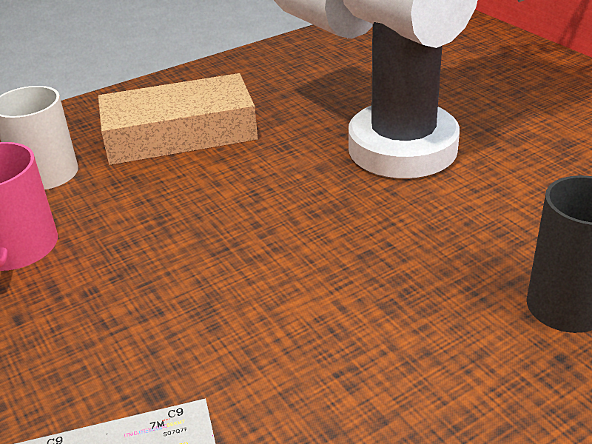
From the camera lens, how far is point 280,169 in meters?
0.84

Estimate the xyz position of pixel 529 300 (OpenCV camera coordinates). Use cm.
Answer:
(19.9, 6.7, 64.4)

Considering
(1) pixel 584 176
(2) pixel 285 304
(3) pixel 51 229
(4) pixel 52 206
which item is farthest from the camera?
(4) pixel 52 206

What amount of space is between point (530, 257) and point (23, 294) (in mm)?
471

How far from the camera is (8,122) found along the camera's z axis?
78.4 cm

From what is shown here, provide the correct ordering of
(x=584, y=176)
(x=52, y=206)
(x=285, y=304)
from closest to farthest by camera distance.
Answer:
(x=584, y=176)
(x=285, y=304)
(x=52, y=206)

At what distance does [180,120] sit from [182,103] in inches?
1.30

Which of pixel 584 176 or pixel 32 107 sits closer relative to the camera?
pixel 584 176

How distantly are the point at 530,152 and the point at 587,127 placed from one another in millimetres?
92

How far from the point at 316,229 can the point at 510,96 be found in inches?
14.26

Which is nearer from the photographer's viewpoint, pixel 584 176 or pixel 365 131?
pixel 584 176

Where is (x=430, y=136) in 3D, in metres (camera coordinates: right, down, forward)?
(0.145, -0.093, 0.817)

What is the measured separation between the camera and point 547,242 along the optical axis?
0.59 metres

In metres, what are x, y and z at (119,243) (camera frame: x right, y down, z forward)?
(-0.175, 0.021, 0.750)

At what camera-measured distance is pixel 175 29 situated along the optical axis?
2936 mm

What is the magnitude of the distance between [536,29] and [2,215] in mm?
788

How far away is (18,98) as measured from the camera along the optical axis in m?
0.84

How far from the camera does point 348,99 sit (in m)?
0.97

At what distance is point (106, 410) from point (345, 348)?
7.72 inches

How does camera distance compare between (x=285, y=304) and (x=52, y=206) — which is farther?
(x=52, y=206)

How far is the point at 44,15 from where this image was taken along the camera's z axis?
123.09 inches

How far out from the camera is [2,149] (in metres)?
0.74

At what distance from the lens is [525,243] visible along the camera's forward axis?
0.72m
